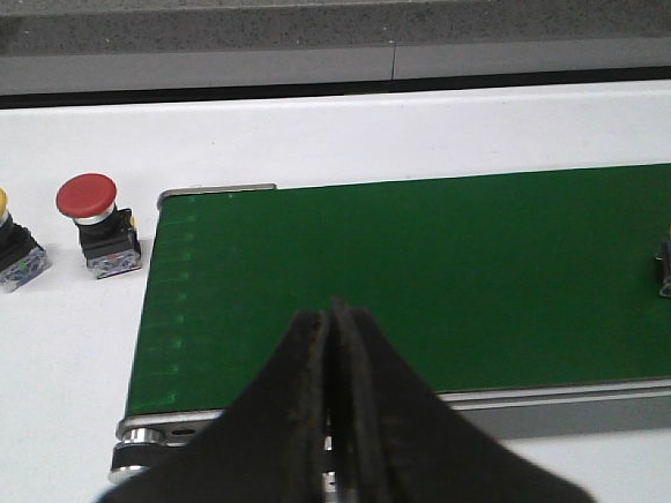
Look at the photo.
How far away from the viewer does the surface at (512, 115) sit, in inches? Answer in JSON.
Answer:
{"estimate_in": 20.6}
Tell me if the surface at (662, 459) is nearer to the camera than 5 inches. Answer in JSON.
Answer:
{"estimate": false}
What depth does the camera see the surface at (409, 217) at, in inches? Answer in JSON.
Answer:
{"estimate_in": 14.3}
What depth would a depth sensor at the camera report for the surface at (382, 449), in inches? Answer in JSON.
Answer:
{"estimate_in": 2.8}
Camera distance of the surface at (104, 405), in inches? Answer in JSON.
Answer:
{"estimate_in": 14.2}
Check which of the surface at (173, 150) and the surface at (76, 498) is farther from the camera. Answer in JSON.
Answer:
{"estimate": "surface at (173, 150)"}
